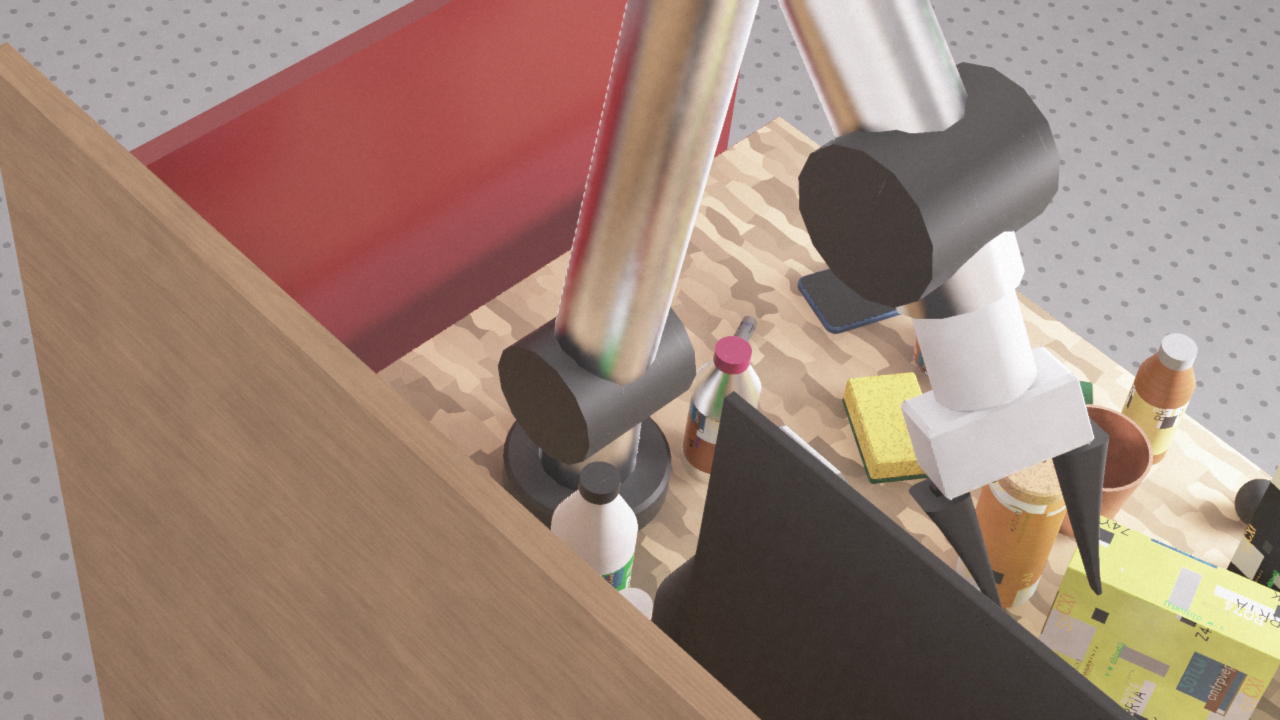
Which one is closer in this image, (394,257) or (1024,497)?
(1024,497)

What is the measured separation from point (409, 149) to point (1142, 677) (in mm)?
735

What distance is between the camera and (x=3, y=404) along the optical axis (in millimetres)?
2876

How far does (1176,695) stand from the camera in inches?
61.96

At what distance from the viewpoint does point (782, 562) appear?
1258 millimetres

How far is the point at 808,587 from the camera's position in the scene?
1251 mm

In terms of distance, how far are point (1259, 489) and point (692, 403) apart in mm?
485

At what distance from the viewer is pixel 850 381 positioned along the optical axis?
1.863 meters

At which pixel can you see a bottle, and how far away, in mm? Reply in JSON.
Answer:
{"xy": [710, 398], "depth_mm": 1740}

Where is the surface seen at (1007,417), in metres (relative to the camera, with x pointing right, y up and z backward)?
(0.226, -0.035, -1.323)

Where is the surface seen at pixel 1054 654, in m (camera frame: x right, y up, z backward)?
(0.215, -0.153, -1.120)

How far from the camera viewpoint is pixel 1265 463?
3.002 m

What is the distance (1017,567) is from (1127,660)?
0.514ft

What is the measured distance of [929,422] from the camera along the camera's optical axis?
1327 millimetres

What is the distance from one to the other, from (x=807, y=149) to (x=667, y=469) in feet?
1.491

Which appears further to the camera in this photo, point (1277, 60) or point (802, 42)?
point (1277, 60)

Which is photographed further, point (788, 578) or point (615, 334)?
point (615, 334)

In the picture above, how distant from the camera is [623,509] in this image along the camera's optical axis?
159.1 centimetres
